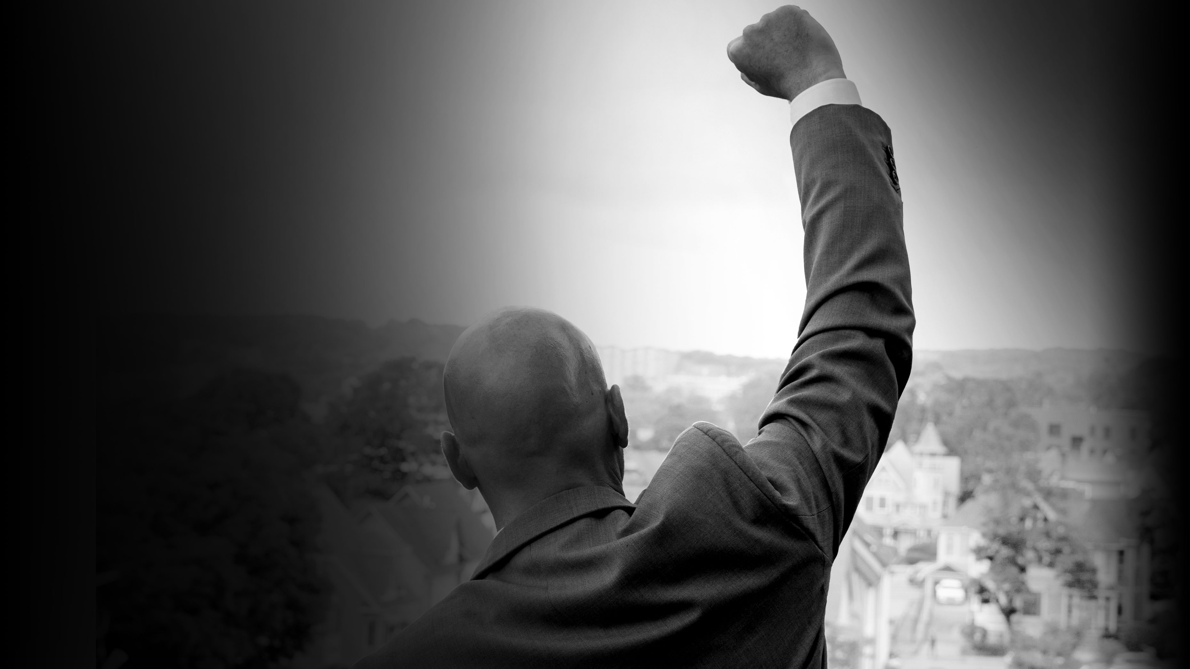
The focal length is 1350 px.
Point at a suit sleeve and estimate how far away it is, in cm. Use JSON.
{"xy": [839, 326], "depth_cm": 135.2}
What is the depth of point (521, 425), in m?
1.36
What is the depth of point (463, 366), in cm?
137.1
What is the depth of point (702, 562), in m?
1.31
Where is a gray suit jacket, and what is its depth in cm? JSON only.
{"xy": [719, 491], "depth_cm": 131.0}
